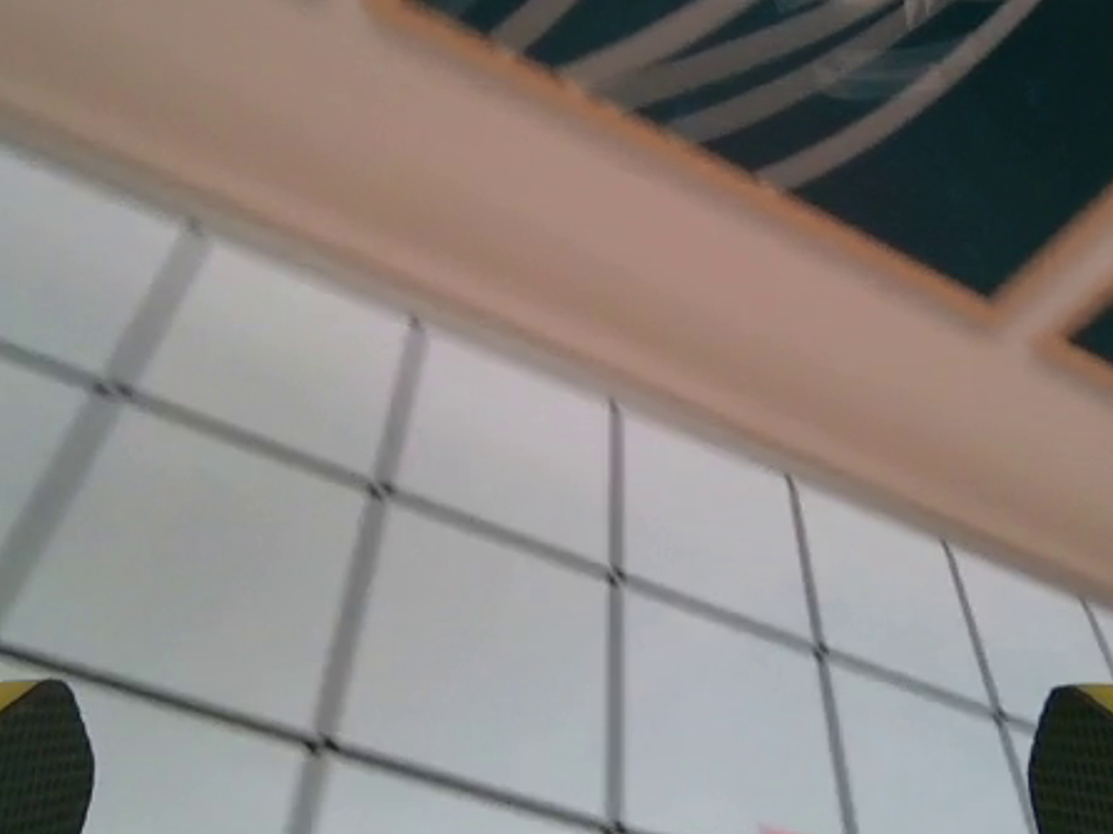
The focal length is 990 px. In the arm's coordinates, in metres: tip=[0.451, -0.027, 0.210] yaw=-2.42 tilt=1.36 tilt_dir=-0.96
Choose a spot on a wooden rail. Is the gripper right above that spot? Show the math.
Wooden rail: at (576, 240)
Going straight down, the gripper lands: below the picture
Offset right in the picture: about 0.082 m
Offset up in the picture: about 0.339 m
Picture right, in the arm's axes = (cos(yaw), sin(yaw)) = (cos(-2.42), sin(-2.42)) = (-0.751, -0.661)
Picture up, in the arm's axes = (-sin(yaw), cos(yaw)) = (0.661, -0.751)
Move = offset right * picture right + offset up * picture up = 0.082 * (-0.751, -0.661) + 0.339 * (0.661, -0.751) = (0.162, -0.309) m
New position = tip + move = (0.451, -0.027) + (0.162, -0.309) = (0.613, -0.336) m
Length of the move = sqrt(0.162^2 + (-0.309)^2) = 0.349 m
Lined up (within 0.02 m)? 0.349 >= 0.02, so no
